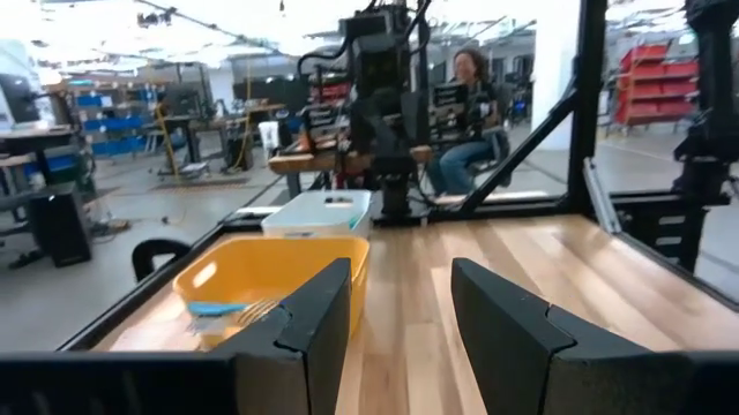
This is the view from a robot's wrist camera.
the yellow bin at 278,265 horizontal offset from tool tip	13.9 cm left.
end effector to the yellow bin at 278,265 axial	36.0 cm.
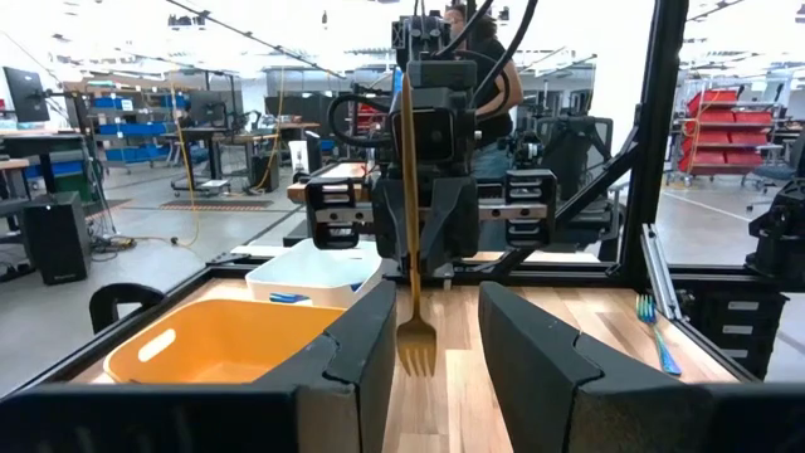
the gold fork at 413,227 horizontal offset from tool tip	0.6 cm left.
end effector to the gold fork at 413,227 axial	12.1 cm.
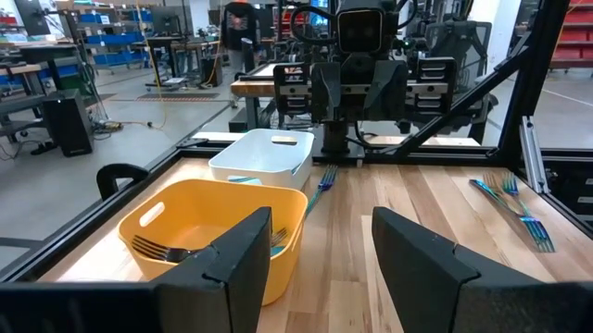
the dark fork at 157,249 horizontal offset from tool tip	19.2 cm left.
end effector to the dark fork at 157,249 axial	23.0 cm.
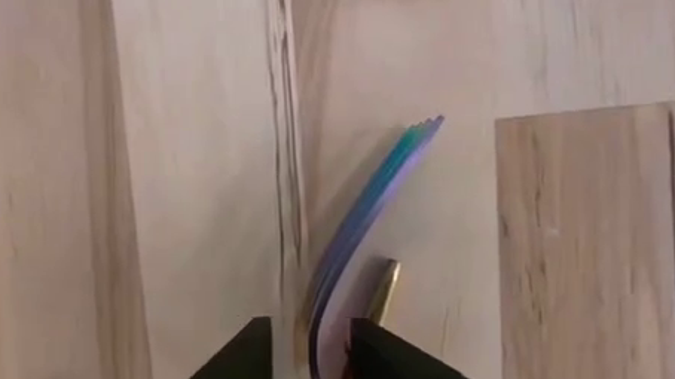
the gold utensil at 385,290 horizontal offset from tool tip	1.6 cm right.
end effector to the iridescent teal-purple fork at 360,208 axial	1.2 cm.
